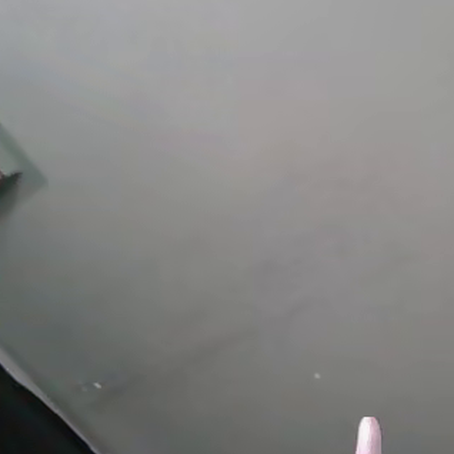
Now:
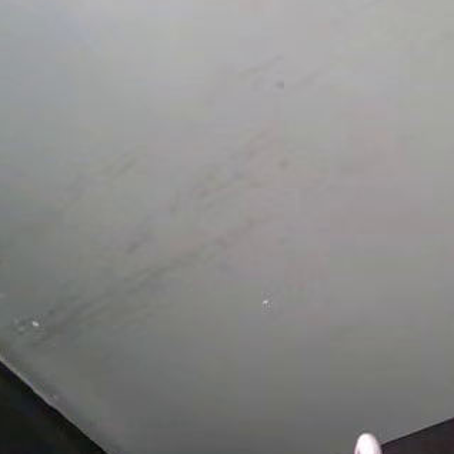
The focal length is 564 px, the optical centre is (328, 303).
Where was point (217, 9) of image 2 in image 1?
[290, 113]
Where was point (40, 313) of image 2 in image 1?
[103, 376]
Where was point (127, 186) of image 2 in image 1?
[195, 264]
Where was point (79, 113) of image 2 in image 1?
[156, 199]
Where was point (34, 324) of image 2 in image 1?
[97, 386]
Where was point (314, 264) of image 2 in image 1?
[367, 343]
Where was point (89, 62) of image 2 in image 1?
[169, 155]
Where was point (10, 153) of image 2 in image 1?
[91, 231]
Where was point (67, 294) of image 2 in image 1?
[130, 360]
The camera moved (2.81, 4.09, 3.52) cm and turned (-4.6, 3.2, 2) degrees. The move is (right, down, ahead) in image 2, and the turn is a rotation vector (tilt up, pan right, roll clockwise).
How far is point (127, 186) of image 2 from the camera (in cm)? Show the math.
Same point in image 1: (195, 264)
Lens distortion: small
Corrected for the turn = (195, 264) rotated by (4.6, -3.2, -2) degrees = (158, 223)
Disparity in y = 223 − 186 = 37 px
Pixels from centre = 223 − 303 = -80 px
Depth = (focal length × move down − pixels from centre × move ahead) ÷ disparity = (564 × 4.09 − (-80) × 3.52) ÷ 37 = (2306.76 − (-281.6)) ÷ 37 = 2588.36 ÷ 37 = 70.0 cm
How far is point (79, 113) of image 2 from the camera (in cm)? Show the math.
Same point in image 1: (156, 199)
Lens distortion: small
Corrected for the turn = (156, 199) rotated by (4.6, -3.2, -2) degrees = (113, 156)
Disparity in y = 156 − 113 = 43 px
Pixels from centre = 156 − 303 = -147 px
Depth = (focal length × move down − pixels from centre × move ahead) ÷ disparity = (564 × 4.09 − (-147) × 3.52) ÷ 43 = (2306.76 − (-517.44)) ÷ 43 = 2824.2 ÷ 43 = 65.7 cm
